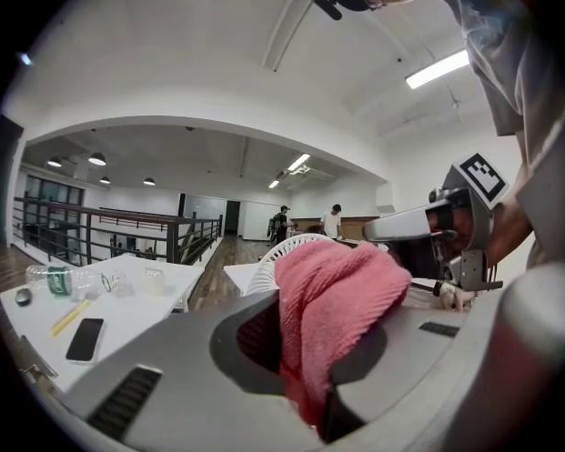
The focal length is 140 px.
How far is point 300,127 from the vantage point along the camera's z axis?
5.045 ft

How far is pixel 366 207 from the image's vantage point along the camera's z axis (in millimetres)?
3103

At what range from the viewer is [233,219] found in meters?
5.58

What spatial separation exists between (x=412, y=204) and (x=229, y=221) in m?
5.91

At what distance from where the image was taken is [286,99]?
1442 mm

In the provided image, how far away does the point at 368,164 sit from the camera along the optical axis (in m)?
1.99

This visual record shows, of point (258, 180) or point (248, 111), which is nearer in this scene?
point (248, 111)

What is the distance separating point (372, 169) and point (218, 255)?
4063 mm

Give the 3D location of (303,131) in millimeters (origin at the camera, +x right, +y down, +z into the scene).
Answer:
(262, -1245, 1553)

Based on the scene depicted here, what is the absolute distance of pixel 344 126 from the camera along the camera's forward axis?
1795 millimetres

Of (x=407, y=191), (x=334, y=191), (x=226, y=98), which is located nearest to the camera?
(x=226, y=98)

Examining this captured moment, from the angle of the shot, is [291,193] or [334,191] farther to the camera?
[291,193]

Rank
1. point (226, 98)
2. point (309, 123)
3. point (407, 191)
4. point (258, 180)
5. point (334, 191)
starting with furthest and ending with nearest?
point (258, 180), point (334, 191), point (407, 191), point (309, 123), point (226, 98)

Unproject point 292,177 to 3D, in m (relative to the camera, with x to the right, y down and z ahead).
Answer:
(0.396, -1.953, 5.300)

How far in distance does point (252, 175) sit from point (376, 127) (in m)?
4.59

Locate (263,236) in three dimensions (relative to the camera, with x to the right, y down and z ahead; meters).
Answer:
(-0.808, 0.425, 5.776)

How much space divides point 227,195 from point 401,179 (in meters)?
5.49

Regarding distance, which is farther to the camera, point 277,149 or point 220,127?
point 277,149

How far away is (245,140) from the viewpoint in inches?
127.83

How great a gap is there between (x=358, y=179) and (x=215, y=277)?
4018 millimetres

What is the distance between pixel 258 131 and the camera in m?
1.39

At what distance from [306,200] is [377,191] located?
10.434 feet

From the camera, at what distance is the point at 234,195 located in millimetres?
5218
